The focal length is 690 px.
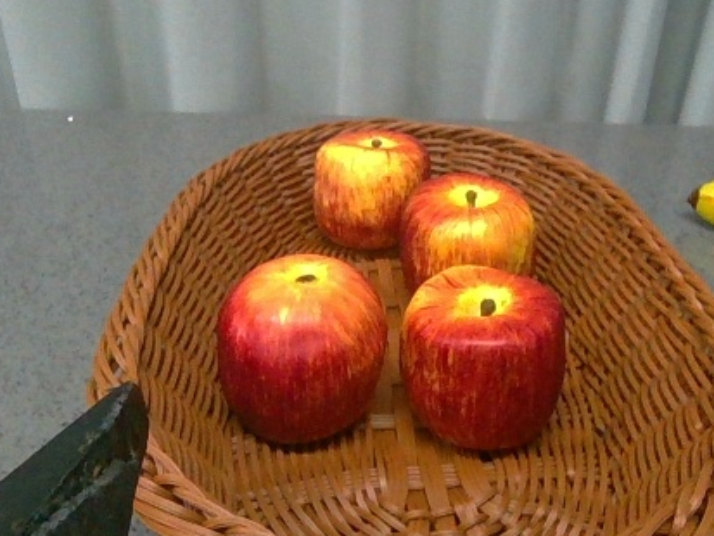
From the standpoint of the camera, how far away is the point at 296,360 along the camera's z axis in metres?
0.250

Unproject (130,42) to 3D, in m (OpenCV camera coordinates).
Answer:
(-0.227, -0.226, 0.685)

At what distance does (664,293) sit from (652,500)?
97mm

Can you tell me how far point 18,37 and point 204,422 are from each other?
523 mm

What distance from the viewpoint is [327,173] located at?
38.7cm

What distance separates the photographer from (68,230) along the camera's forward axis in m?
0.463

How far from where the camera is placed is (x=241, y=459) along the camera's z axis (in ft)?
0.894

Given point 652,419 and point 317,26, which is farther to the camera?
point 317,26

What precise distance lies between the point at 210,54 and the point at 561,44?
338 mm

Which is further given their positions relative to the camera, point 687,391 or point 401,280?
point 401,280

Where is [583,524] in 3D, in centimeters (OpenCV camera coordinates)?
(8.0, 9.0, 24.3)

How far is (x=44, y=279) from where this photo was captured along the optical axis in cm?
41.0

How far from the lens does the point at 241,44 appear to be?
66.3cm

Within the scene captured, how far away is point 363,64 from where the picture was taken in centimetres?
64.6

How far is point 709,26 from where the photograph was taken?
0.621 m

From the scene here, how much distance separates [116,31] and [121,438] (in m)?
0.678

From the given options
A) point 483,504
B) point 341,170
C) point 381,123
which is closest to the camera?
point 483,504

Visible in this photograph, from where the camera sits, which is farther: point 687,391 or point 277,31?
point 277,31

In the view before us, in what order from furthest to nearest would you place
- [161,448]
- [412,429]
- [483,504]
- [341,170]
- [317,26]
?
[317,26] > [341,170] > [412,429] > [483,504] > [161,448]

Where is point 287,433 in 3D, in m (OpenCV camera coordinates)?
(-0.026, 0.063, 0.266)

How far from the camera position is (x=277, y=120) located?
660 millimetres

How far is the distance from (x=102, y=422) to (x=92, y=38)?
67.5 cm

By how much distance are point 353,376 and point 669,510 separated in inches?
4.58
